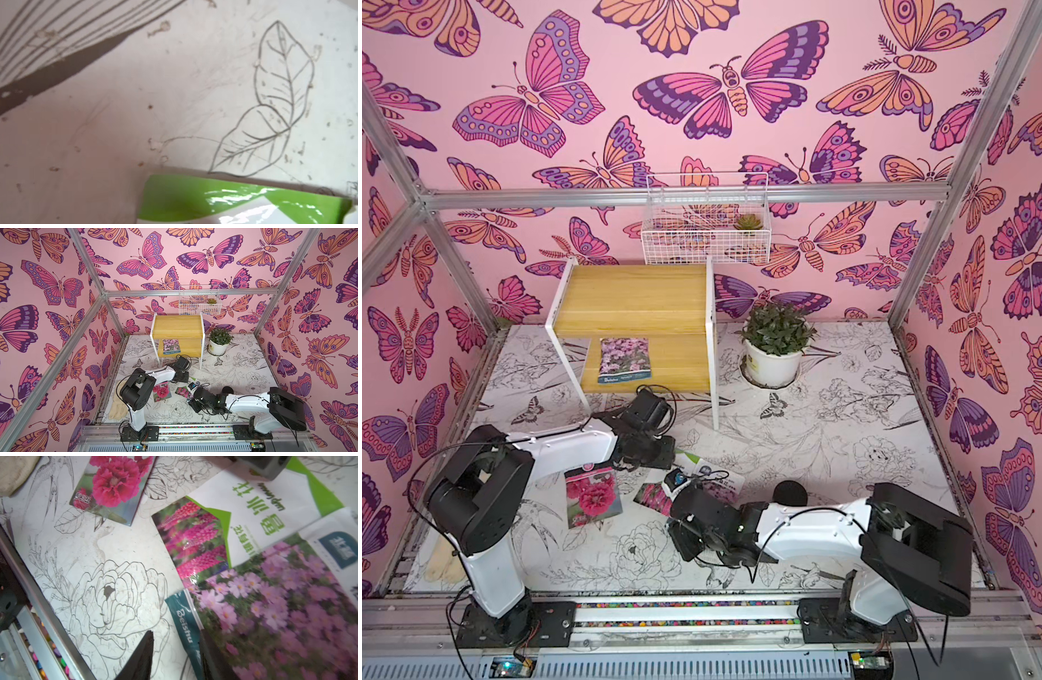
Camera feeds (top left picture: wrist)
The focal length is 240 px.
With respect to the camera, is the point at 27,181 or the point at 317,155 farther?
the point at 317,155

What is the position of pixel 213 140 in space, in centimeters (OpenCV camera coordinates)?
(1.4, 1.1, 9.8)

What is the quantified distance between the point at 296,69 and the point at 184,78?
1.96 inches

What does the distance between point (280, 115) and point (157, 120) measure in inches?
2.11

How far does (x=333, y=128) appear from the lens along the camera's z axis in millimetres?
110

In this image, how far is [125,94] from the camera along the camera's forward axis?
9.0 centimetres

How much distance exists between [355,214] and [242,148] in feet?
0.217

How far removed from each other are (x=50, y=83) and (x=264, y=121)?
0.085 metres

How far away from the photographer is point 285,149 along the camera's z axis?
105 mm

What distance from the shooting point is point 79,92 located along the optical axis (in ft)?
0.284

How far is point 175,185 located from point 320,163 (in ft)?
0.226

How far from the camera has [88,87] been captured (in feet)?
0.286

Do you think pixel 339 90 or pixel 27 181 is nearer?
pixel 27 181

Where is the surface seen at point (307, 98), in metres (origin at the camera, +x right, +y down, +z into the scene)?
(0.057, -0.005, 0.106)

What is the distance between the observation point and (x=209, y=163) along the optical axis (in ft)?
0.321

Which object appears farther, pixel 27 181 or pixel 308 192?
pixel 308 192

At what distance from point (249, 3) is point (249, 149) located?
0.183 ft

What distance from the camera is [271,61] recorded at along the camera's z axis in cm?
10.2

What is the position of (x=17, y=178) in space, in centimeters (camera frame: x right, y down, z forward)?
(-5.7, 2.2, 8.3)

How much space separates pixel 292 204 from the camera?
0.104 metres

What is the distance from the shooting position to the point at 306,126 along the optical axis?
0.107 metres
